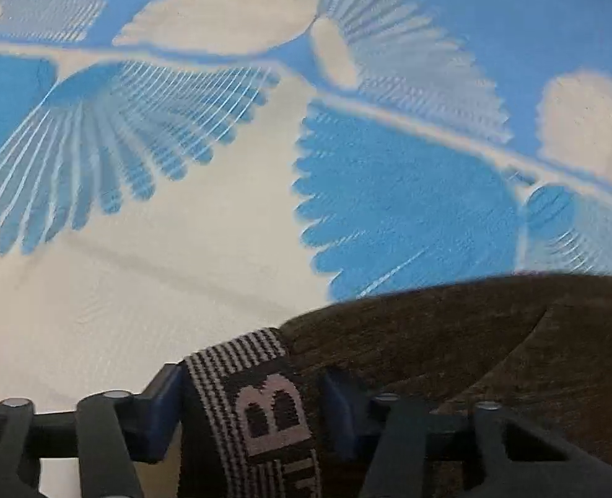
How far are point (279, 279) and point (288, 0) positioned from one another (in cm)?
23.6

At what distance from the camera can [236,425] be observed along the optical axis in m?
0.130

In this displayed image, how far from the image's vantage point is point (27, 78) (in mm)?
259

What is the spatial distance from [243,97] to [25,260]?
15.4 cm

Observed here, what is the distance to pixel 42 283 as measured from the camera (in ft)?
0.631

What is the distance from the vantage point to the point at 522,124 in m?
0.287

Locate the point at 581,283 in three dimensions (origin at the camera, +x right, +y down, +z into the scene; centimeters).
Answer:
(12.5, 1.4, 18.0)

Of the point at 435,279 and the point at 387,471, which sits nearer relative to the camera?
the point at 387,471

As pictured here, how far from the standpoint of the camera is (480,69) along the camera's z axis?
12.21 inches

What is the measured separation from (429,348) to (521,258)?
0.355 ft

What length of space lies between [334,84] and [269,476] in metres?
0.230

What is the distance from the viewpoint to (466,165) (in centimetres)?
25.9

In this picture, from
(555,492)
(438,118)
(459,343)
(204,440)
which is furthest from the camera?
(438,118)

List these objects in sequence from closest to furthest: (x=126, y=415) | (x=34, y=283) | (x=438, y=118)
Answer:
(x=126, y=415) → (x=34, y=283) → (x=438, y=118)

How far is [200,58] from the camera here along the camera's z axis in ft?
0.911

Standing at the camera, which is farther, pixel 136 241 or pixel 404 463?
pixel 136 241

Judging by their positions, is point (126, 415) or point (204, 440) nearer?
point (126, 415)

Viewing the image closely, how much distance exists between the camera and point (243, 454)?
128mm

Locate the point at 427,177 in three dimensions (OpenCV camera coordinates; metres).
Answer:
(0.068, -0.040, 0.250)

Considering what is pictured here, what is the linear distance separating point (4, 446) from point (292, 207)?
0.179m

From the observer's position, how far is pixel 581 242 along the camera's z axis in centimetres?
24.6

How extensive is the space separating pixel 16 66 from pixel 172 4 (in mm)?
128

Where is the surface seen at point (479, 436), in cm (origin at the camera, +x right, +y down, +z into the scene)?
(3.6, 3.7, 8.3)
